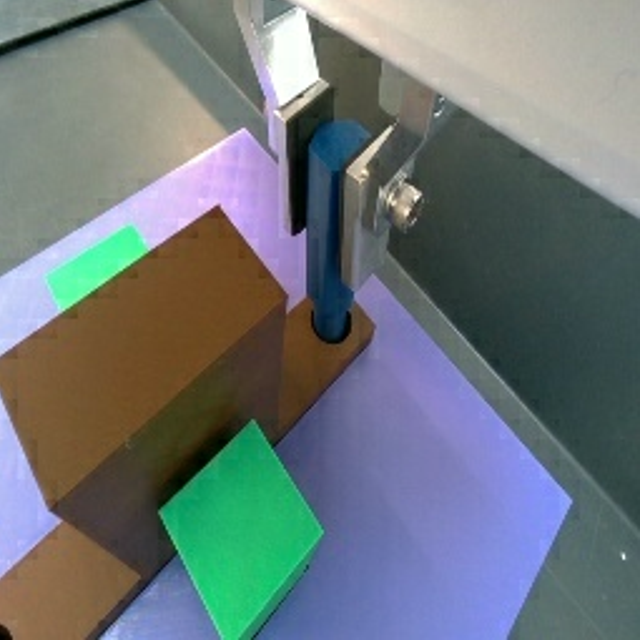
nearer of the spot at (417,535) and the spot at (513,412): The spot at (417,535).
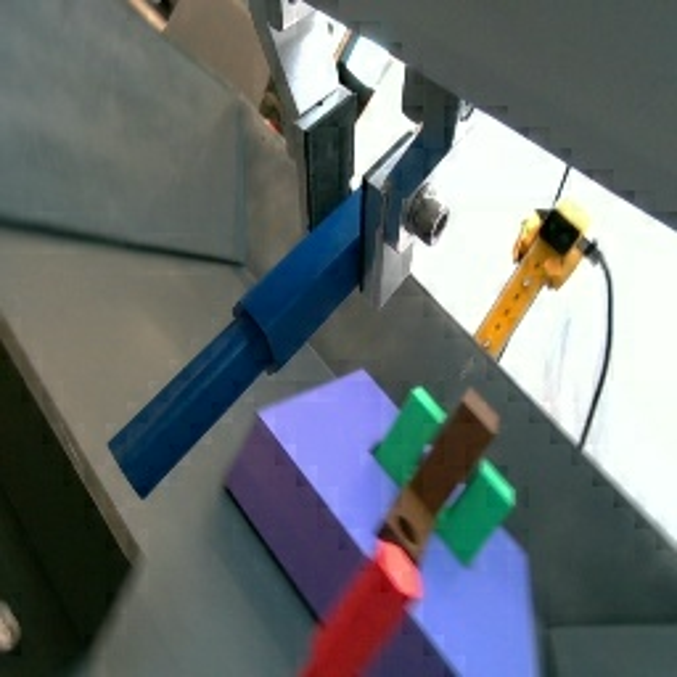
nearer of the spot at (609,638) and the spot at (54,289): The spot at (54,289).
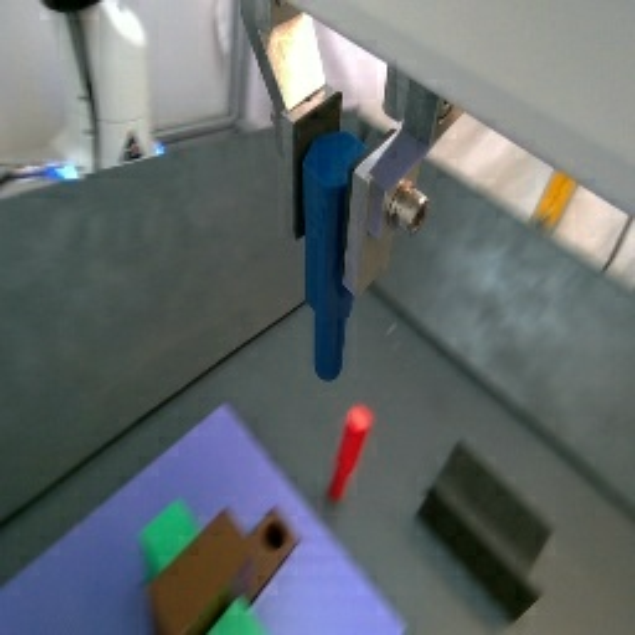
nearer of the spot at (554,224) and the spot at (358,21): The spot at (358,21).
